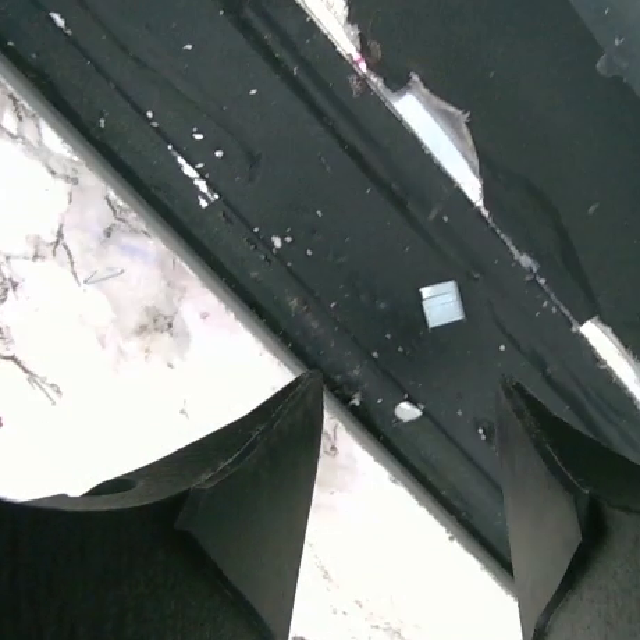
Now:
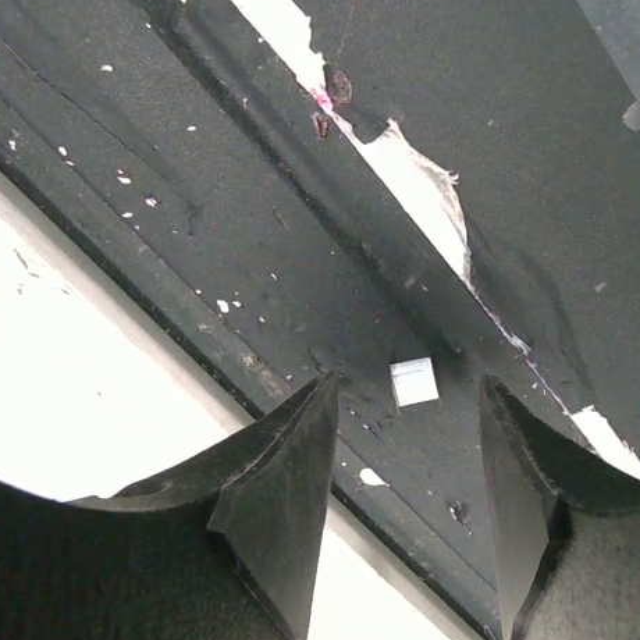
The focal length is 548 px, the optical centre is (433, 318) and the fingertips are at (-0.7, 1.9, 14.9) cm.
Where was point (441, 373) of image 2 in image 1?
[465, 294]
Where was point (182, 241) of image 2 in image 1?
[244, 186]
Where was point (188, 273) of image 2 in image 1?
[248, 213]
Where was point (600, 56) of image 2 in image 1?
[573, 18]
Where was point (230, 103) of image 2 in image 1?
[283, 71]
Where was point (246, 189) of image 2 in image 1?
[296, 140]
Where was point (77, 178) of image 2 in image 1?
[158, 138]
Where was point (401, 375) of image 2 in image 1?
[430, 298]
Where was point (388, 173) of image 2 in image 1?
[412, 119]
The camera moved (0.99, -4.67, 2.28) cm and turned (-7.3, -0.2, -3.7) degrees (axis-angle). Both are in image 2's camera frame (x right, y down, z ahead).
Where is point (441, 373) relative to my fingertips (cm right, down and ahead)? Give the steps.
In image 1: (465, 294)
Lens distortion: small
With the camera's turn undone = (465, 294) rotated by (7.3, 0.2, 3.7) degrees = (471, 226)
Shift in y = 226 - 373 = -147 px
Pixels from centre = 226 - 318 = -92 px
Depth = (focal length * move down - pixels from centre * move ahead) / shift = (548 * (-4.67) - (-92) * 2.28) / (-147) = (-2559.16 - (-209.76)) / (-147) = -2349.4 / (-147) = 16.0 cm
Right of the camera = (x - centre x) * depth / focal length = (441 - 433) * 16.0 / 548 = 0.2 cm
Down from the camera = (y - centre y) * depth / focal length = (373 - 318) * 16.0 / 548 = 1.6 cm
Offset = (right, down, depth) - fingertips = (0.2, 1.6, 16.0) - (-0.7, 1.9, 14.9) = (0.9, -0.3, 1.1) cm
If I closed now, would that point be between the fingertips? maybe
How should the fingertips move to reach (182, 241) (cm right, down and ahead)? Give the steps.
In image 1: (244, 186)
Lens distortion: small
With the camera's turn undone = (244, 186) rotated by (7.3, 0.2, 3.7) degrees = (250, 97)
Shift in y = 97 - 241 = -144 px
Pixels from centre = 97 - 318 = -221 px
Depth = (focal length * move down - pixels from centre * move ahead) / shift = (548 * (-4.67) - (-221) * 2.28) / (-144) = (-2559.16 - (-503.88)) / (-144) = -2055.28 / (-144) = 14.3 cm
Right of the camera = (x - centre x) * depth / focal length = (182 - 433) * 14.3 / 548 = -6.5 cm
Down from the camera = (y - centre y) * depth / focal length = (241 - 318) * 14.3 / 548 = -2.0 cm
Offset = (right, down, depth) - fingertips = (-6.5, -2.0, 14.3) - (-0.7, 1.9, 14.9) = (-5.8, -3.9, -0.6) cm
If I closed now, would that point be between the fingertips? no
